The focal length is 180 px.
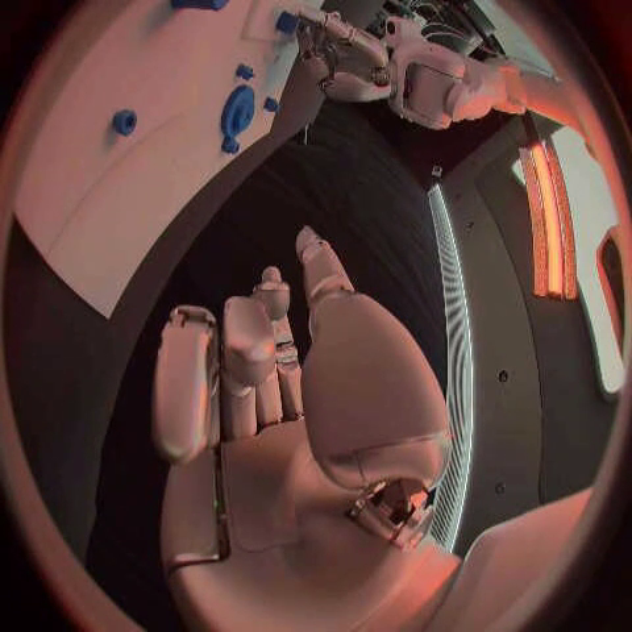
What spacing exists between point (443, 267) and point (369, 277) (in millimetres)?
1320

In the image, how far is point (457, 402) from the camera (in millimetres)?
1140

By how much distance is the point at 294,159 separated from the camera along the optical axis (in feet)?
3.100

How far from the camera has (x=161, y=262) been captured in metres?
0.203

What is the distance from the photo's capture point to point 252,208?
29.39 inches

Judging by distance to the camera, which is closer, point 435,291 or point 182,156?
point 182,156

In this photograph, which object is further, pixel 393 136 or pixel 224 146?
pixel 393 136

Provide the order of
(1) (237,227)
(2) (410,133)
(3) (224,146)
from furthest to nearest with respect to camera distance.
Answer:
(2) (410,133) > (1) (237,227) > (3) (224,146)

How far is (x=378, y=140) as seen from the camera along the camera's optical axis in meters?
1.780

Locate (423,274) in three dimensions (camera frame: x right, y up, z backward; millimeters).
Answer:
(1025, 300, -1403)

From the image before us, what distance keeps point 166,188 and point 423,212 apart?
2.516 metres

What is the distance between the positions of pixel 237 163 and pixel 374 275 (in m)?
0.938

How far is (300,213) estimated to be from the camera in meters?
0.875

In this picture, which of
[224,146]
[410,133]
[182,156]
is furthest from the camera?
[410,133]

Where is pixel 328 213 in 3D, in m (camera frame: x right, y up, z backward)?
(0.104, 0.478, -0.971)

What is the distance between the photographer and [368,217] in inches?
45.46

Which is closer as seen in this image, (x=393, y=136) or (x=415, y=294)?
(x=415, y=294)

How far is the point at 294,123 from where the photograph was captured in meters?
0.408

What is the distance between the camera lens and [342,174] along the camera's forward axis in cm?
114.6

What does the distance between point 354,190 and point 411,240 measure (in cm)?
69.1

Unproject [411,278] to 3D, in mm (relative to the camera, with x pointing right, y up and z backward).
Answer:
(809, 239, -1275)

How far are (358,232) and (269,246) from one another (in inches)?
24.10

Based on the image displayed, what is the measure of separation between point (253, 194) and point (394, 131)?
258.1 cm
